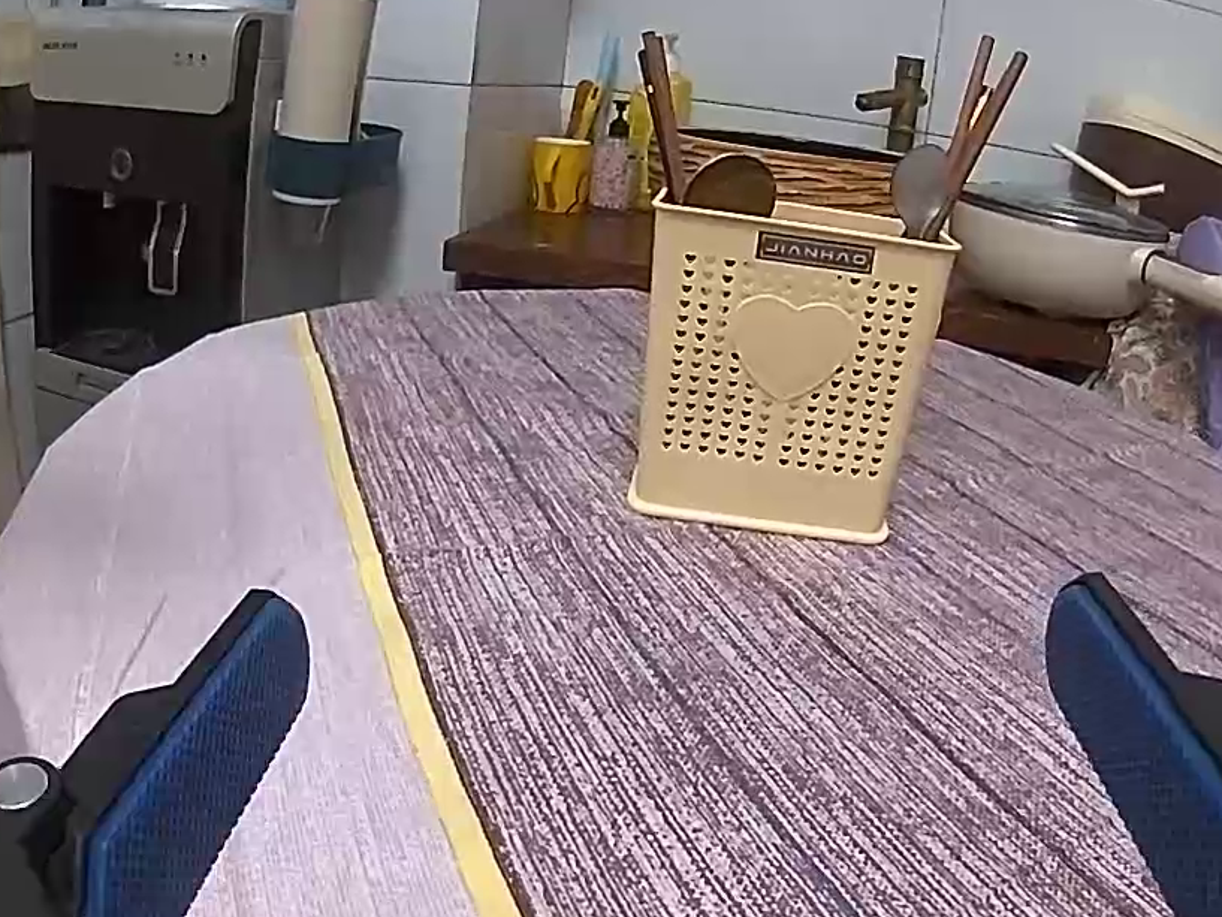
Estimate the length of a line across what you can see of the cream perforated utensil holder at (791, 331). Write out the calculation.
Actual size ≈ 12.8 cm
Edges: (646, 348), (919, 385)
Size in the image = √((919 - 646)² + (385 - 348)²) = 275 px
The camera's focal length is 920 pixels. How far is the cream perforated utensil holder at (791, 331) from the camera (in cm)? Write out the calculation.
Depth = focal length · actual size / size in the image = 920 · 12.8 / 275 = 42.8 cm
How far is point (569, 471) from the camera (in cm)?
48.1
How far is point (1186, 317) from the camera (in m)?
0.940
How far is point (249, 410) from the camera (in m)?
0.486
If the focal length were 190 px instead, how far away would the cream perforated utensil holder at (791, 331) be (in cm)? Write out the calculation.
Depth = focal length · actual size / size in the image = 190 · 12.8 / 275 = 8.8 cm
